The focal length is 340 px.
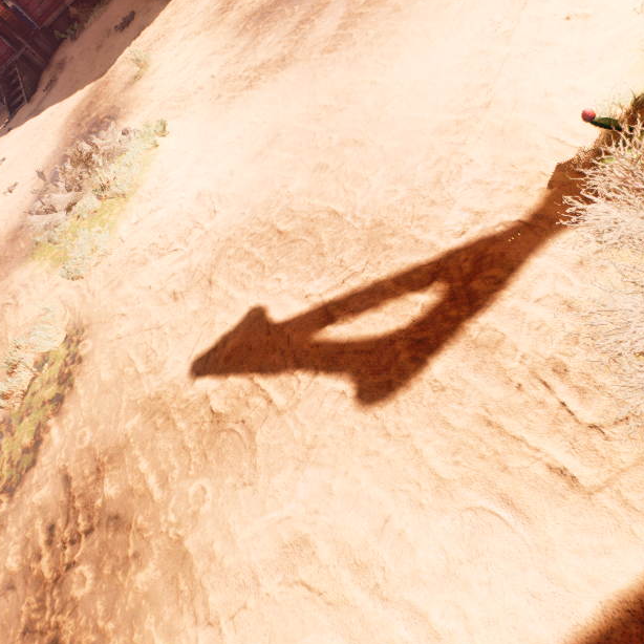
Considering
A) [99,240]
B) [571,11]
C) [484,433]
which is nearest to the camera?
[484,433]

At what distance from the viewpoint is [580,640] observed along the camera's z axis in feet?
3.46

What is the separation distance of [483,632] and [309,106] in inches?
152

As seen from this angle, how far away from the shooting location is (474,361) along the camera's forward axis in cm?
157

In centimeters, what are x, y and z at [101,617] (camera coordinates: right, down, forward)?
(-124, 167, 191)

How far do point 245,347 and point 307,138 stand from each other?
2.01 meters

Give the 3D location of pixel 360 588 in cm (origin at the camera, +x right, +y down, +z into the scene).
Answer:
(16, 111, 139)

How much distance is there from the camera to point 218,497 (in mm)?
1883

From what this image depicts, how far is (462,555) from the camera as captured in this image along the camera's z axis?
128cm

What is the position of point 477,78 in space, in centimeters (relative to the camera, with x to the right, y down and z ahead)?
(110, -171, 235)

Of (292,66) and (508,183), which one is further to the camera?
(292,66)

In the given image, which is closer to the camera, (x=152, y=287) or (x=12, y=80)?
(x=152, y=287)

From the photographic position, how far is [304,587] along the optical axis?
58.4 inches

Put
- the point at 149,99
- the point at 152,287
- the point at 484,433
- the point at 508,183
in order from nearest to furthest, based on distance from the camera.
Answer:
the point at 484,433, the point at 508,183, the point at 152,287, the point at 149,99

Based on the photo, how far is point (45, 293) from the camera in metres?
4.32

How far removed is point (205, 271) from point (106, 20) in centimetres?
1350

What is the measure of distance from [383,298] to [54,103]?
1300 centimetres

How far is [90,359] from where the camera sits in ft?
10.4

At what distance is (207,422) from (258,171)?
2.31 m

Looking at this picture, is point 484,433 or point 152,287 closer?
point 484,433

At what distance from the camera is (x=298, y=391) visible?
193cm

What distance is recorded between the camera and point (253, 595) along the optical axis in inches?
62.3

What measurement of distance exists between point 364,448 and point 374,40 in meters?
3.68
